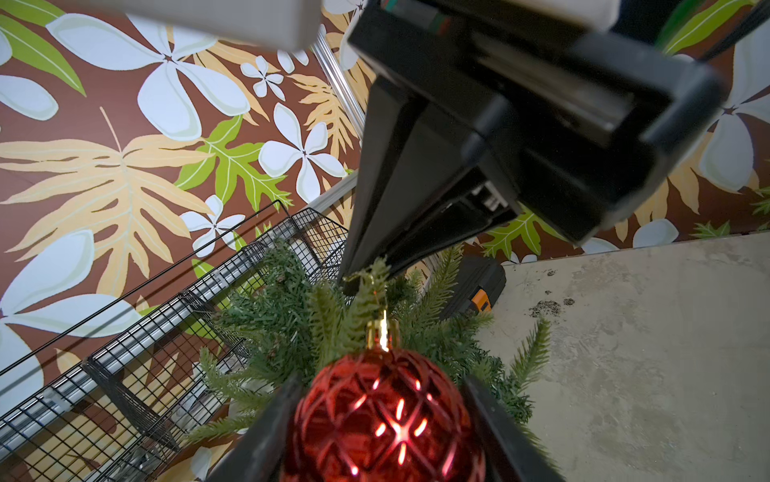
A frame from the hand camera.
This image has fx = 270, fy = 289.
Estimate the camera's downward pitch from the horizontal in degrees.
~17 degrees
